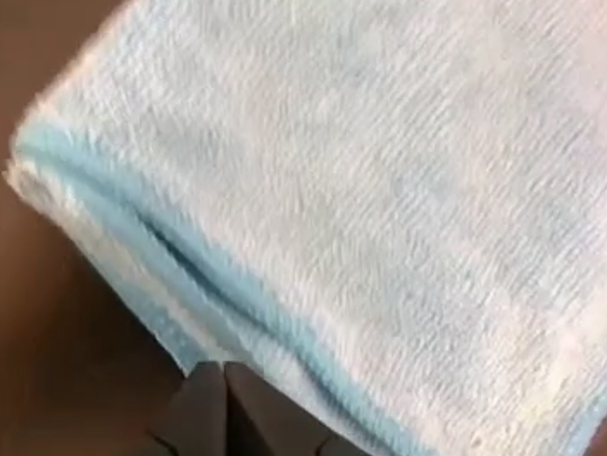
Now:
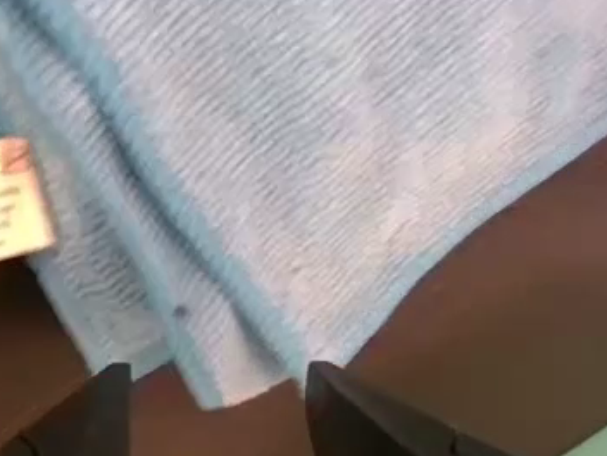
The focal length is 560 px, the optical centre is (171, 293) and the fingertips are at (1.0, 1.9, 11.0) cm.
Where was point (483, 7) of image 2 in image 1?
[588, 198]
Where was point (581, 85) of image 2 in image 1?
out of view
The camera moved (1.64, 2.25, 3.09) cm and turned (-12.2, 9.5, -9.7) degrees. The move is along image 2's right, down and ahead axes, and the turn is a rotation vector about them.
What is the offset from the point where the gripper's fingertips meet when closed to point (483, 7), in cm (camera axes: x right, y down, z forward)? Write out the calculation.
In image 1: (588, 198)
Lens distortion: small
With the camera's turn undone = (588, 198) rotated by (12.2, -9.5, 9.7) degrees = (492, 148)
Disparity in y = 148 - 7 = 141 px
Pixels from centre = 148 - 293 = -145 px
Depth = (focal length * move down - pixels from centre * move ahead) / disparity = (560 * 2.25 - (-145) * 3.09) / 141 = (1260 - (-448.05)) / 141 = 1708.05 / 141 = 12.1 cm
Right of the camera = (x - centre x) * depth / focal length = (483 - 171) * 12.1 / 560 = 6.7 cm
Down from the camera = (y - centre y) * depth / focal length = (7 - 293) * 12.1 / 560 = -6.2 cm
Offset = (right, down, depth) - fingertips = (6.7, -6.2, 12.1) - (1.0, 1.9, 11.0) = (5.7, -8.1, 1.1) cm
Would the fingertips close on that exact spot? no
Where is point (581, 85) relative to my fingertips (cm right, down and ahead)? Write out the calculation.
In image 1: out of view, so can't triangulate
Estimated depth ~ 13.5 cm
Right of the camera = (x - centre x) * depth / focal length = (581 - 171) * 13.5 / 560 = 9.9 cm
Down from the camera = (y - centre y) * depth / focal length = (85 - 293) * 13.5 / 560 = -5.0 cm
Offset = (right, down, depth) - fingertips = (9.9, -5.0, 13.5) - (1.0, 1.9, 11.0) = (8.9, -6.9, 2.5) cm
Would the fingertips close on that exact spot? no
